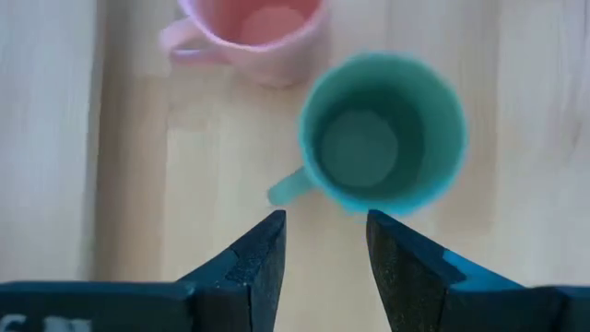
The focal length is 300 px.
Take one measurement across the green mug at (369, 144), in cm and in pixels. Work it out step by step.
True size ≈ 8.7 cm
Endpoints: (364, 211), (377, 53)
Size in the image = √((377 − 364)² + (211 − 53)²) = 159 px
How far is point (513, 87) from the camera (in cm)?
24.6
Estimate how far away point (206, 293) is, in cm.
3.7
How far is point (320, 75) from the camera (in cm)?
25.6
